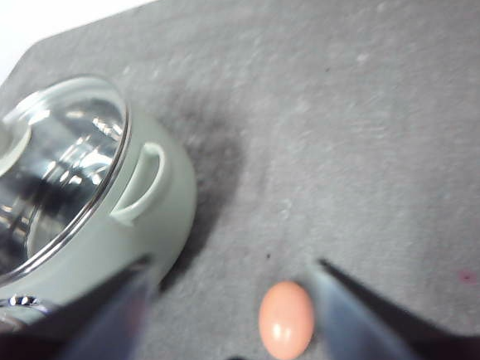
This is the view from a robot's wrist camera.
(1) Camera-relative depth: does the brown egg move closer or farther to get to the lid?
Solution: farther
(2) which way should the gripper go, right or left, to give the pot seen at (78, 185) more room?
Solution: right
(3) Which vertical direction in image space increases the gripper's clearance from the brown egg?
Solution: up
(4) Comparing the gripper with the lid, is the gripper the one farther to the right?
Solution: Yes
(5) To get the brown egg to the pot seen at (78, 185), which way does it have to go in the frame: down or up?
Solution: up
